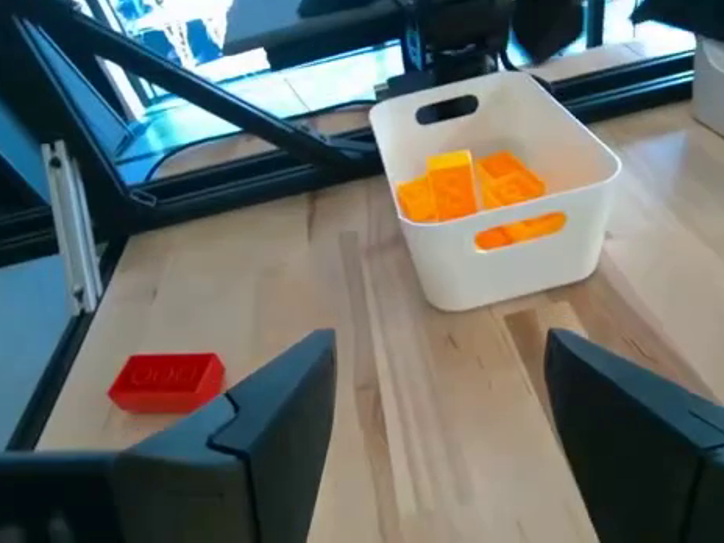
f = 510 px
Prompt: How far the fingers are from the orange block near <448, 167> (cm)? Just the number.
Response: 27.1

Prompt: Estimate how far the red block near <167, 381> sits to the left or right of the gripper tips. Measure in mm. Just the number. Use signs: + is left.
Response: +156

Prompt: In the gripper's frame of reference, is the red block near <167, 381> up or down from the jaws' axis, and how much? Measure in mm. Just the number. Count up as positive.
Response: -125

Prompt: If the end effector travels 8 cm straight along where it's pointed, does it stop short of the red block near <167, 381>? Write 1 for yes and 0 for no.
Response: 1

